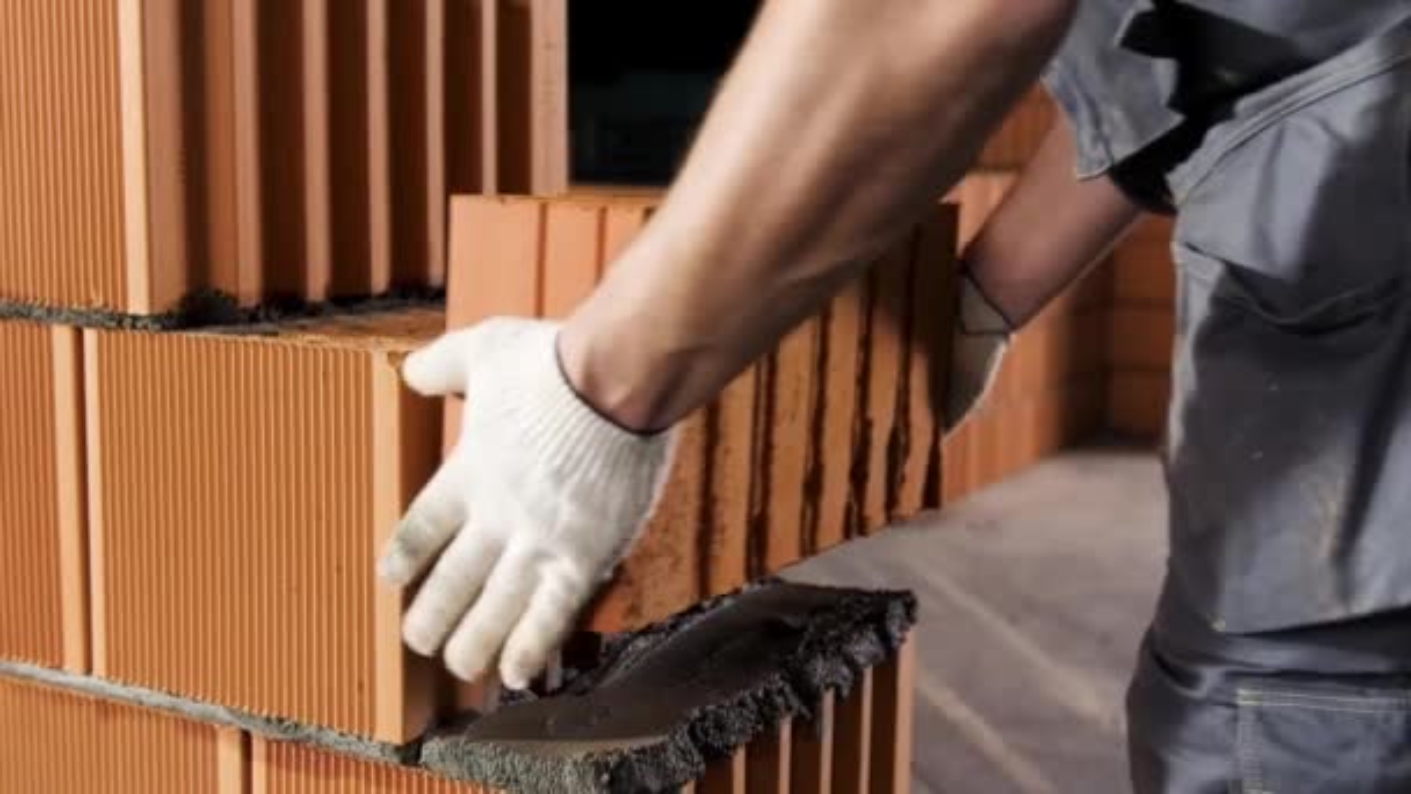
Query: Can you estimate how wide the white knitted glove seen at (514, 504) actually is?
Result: About 0.12 m.
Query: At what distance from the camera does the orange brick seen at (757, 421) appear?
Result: About 1.51 m.
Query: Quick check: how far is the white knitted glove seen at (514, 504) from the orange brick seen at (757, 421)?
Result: About 0.20 m.
